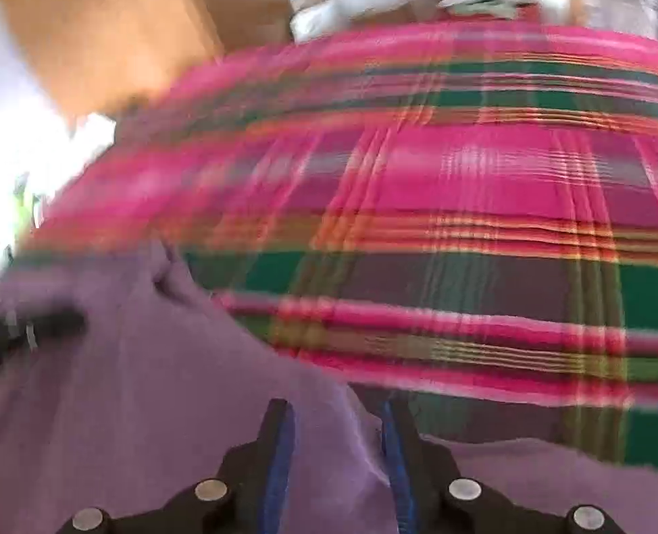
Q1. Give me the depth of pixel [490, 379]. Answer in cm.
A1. 15.2

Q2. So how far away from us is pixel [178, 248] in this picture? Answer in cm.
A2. 28.4

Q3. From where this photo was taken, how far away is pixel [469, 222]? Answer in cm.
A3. 21.5

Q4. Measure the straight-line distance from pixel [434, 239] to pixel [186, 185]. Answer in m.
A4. 0.234

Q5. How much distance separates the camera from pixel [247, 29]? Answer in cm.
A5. 111.0

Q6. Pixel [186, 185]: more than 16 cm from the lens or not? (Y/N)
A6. Y.

